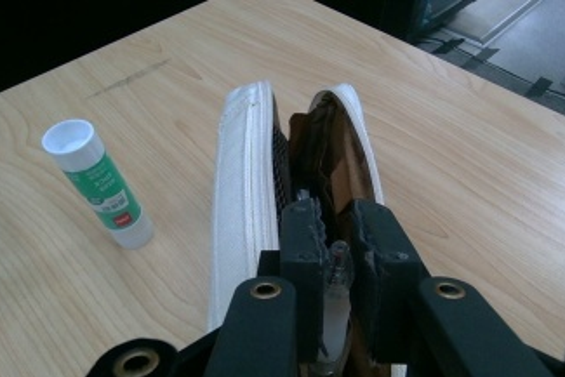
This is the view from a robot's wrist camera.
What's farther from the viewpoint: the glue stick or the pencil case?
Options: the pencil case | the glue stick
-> the glue stick
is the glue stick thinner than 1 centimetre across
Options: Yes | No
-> No
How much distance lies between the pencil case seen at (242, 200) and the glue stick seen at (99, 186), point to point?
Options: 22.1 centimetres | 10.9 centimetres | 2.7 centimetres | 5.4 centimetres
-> 10.9 centimetres
